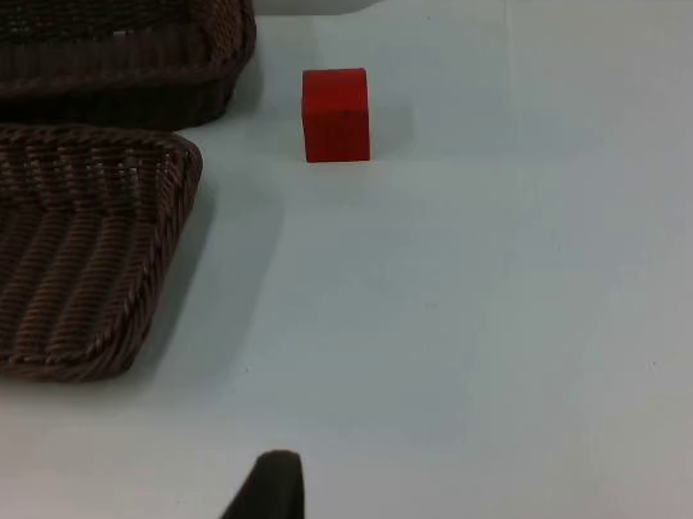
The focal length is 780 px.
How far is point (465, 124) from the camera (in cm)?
61.3
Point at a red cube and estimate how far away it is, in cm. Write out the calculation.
Pixel: (333, 101)
Opposite edges: (334, 71), (337, 161)
Apparent span = sqrt((337 - 334)**2 + (161 - 71)**2) = 90 px
Physical span ~ 6.6 cm
Depth = focal length * physical span / apparent span = 780 * 6.6 / 90 = 57.2 cm
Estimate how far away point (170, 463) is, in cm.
43.7
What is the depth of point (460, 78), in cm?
65.1
